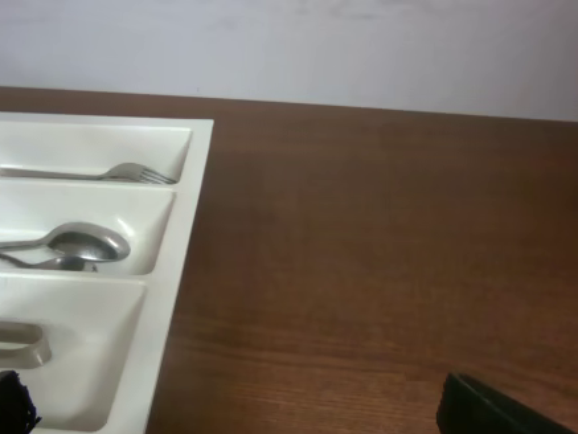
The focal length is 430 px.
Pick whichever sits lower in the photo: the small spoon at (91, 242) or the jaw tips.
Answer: the jaw tips
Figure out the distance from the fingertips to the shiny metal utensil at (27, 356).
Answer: 248 millimetres
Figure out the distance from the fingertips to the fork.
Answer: 365 millimetres
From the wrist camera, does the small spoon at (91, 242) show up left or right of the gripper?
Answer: left
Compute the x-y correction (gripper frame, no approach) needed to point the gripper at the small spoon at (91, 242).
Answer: left 118 millimetres and down 84 millimetres
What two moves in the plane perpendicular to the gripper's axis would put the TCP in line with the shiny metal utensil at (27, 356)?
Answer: left 141 millimetres and down 126 millimetres
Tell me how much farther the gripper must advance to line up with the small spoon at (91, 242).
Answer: 254 millimetres
